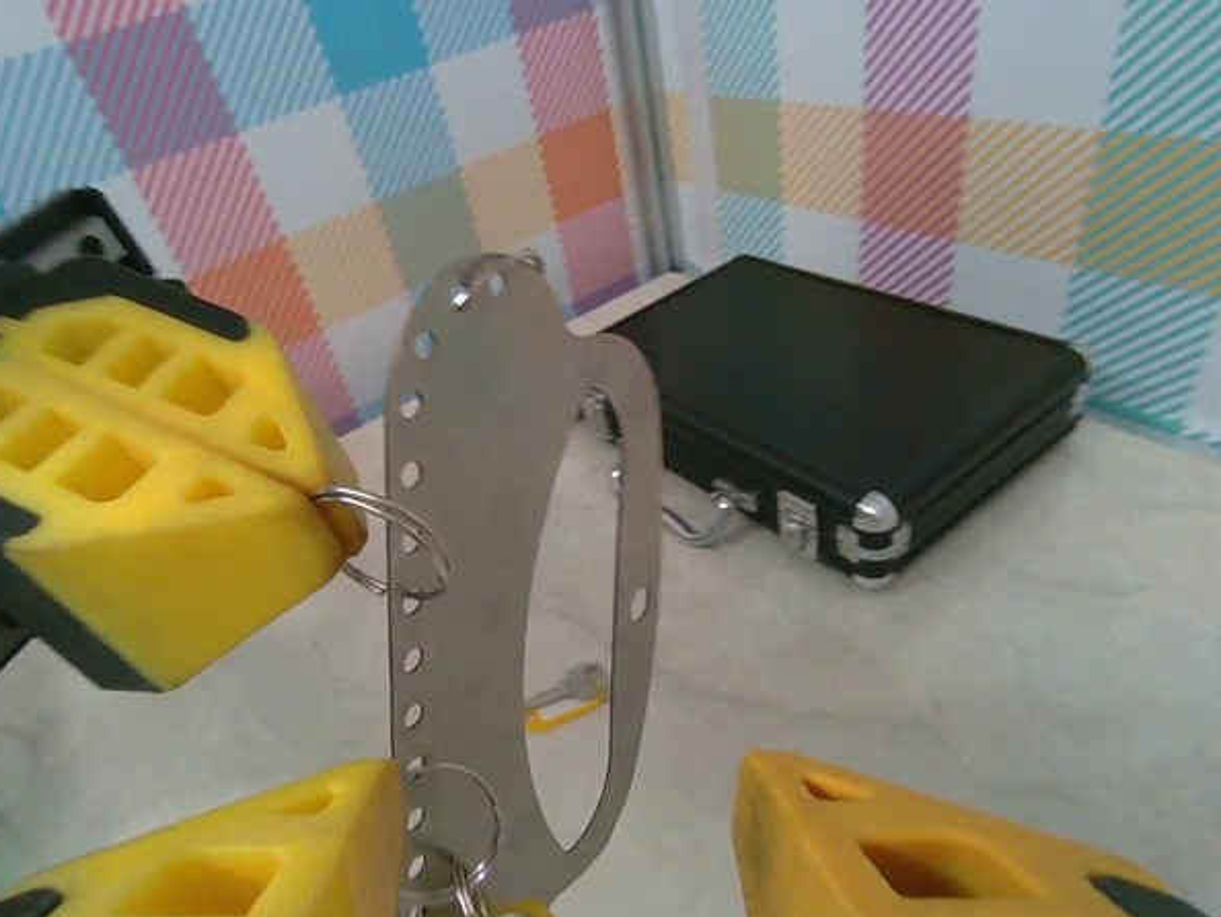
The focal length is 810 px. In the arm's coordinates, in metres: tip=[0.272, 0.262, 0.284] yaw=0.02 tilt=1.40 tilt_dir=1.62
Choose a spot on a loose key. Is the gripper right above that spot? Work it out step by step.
Loose key: at (576, 685)
Where the gripper would land: below the picture
Gap right in the picture: about -0.040 m
Gap up in the picture: about 0.247 m
Picture right, in the arm's axes = (cos(yaw), sin(yaw)) = (cos(0.02), sin(0.02)) = (1.000, 0.020)
Picture up, in the arm's axes = (-sin(yaw), cos(yaw)) = (-0.020, 1.000)
Move = gap right * picture right + gap up * picture up = -0.040 * (1.000, 0.020) + 0.247 * (-0.020, 1.000) = (-0.045, 0.246) m
Goal = tip + move = (0.272, 0.262) + (-0.045, 0.246) = (0.227, 0.508) m
Distance to move = sqrt((-0.045)^2 + 0.246^2) = 0.250 m
Lined up (within 0.02 m)? 0.250 >= 0.02, so no
